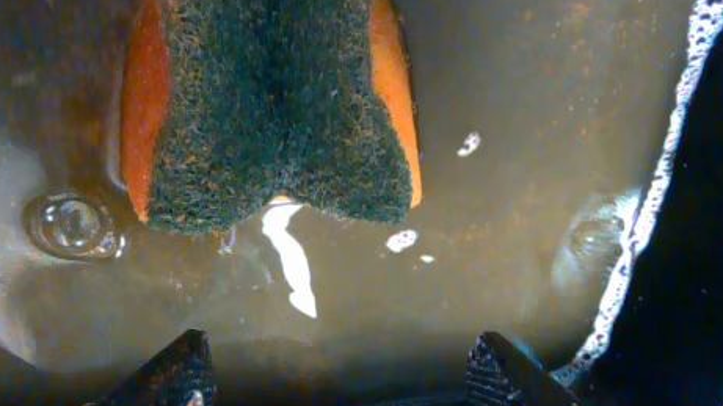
Query: Give the depth of the spot at pixel (300, 116) relative to the camera. Round it. Tell me briefly.
Result: 8 centimeters.
Query: How far into the scene is the spot at pixel (664, 237), counting from the camera? Round it. Tell me briefly.
Result: Roughly 14 centimeters.
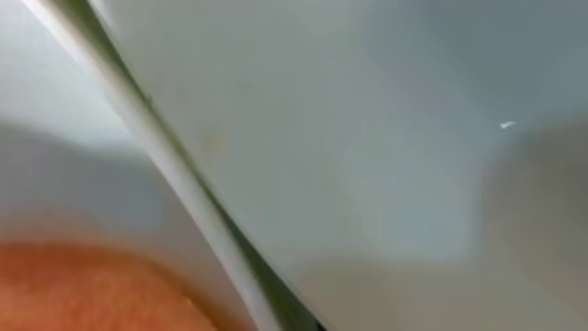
Query: Give the depth of the spot at pixel (113, 142) relative to the camera. Round it. Tell me briefly.
Result: 9 centimeters.
Query: How far into the scene is the spot at pixel (582, 246), counting from the camera? Round it. Tell me briefly.
Result: Roughly 7 centimeters.
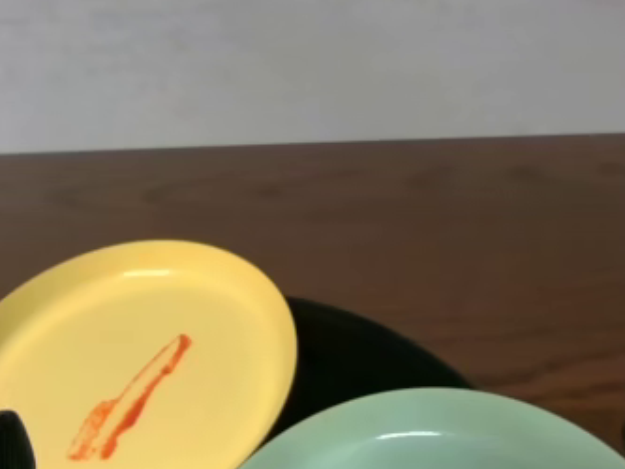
Query: Give the depth of the spot at pixel (387, 415) relative to the camera. Round it. Tell me briefly.
Result: 28 centimeters.
Query: How far into the scene is the spot at pixel (363, 394), counting from the camera? Round it. Tell me briefly.
Result: Roughly 32 centimeters.
